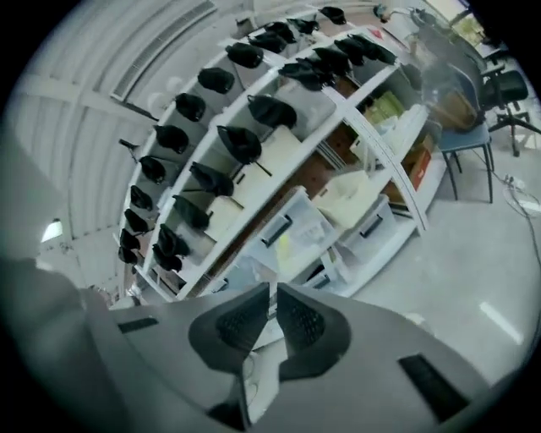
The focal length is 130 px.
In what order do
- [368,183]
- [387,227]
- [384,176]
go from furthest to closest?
[387,227], [384,176], [368,183]

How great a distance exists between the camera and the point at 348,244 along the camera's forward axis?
693 millimetres

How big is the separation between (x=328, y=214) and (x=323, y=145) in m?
0.86

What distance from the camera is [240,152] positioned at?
0.52 m

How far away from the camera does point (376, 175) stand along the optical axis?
612mm

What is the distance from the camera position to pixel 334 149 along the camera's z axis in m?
1.09

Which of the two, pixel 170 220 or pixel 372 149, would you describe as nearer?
pixel 372 149

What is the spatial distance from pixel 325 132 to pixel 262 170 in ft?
1.25

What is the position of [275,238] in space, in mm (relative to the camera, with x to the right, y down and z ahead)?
(8, 79, 525)

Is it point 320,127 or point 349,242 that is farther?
point 349,242

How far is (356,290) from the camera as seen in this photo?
69.6 cm

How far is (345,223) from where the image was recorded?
0.54 metres

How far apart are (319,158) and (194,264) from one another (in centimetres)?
136.7

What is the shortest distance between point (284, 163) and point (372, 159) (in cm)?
60.1

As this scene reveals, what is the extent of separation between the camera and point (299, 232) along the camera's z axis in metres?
0.65

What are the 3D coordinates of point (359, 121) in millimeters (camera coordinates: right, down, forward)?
(462, -523, 502)

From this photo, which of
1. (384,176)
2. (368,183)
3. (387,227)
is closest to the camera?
(368,183)

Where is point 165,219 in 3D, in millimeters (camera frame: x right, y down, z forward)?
(-687, 2, 666)

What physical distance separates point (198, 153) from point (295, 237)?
0.70m

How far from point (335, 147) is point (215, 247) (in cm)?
134.3

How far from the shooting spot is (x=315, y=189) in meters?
1.20

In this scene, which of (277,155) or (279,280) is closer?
(277,155)

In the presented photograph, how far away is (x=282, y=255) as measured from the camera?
26.07 inches
